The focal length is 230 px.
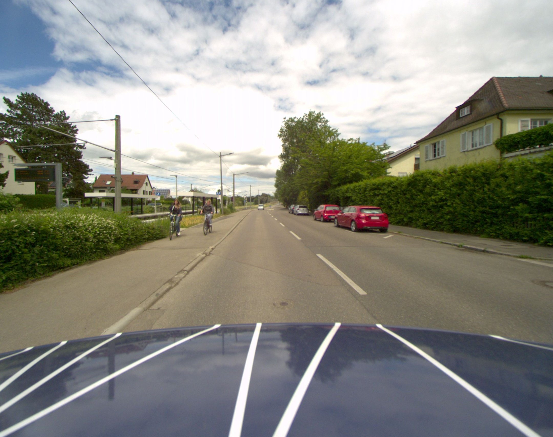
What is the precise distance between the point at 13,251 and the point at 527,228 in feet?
47.6

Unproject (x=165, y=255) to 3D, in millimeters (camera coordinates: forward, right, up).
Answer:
(7659, -3765, -1222)

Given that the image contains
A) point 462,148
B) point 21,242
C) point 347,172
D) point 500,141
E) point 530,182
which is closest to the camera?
point 21,242

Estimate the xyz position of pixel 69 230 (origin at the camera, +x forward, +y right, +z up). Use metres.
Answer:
(5.38, -5.11, -0.28)

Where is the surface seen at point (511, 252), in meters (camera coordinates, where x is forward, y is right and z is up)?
(8.07, 7.39, -1.05)

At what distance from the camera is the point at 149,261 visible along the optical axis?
678cm

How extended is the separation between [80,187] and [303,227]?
4596cm

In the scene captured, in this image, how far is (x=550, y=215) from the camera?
8561 mm

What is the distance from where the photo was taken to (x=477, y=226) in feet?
34.1

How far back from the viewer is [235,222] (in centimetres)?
1993

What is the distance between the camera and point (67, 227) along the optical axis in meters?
5.38

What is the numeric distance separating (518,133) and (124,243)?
77.8 ft

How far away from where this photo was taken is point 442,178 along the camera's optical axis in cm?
1250

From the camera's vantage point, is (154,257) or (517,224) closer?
(154,257)

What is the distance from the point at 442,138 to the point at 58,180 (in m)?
27.4

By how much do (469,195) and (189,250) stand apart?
1177 centimetres

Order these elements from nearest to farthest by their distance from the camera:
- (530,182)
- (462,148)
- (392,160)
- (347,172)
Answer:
(530,182), (462,148), (347,172), (392,160)

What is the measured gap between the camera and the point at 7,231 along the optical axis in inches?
161

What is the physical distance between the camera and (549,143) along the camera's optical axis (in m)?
14.1

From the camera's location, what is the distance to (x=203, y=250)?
8.44 m

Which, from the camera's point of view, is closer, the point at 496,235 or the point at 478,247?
the point at 478,247

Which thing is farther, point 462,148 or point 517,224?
point 462,148

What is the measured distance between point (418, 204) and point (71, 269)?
15412 mm
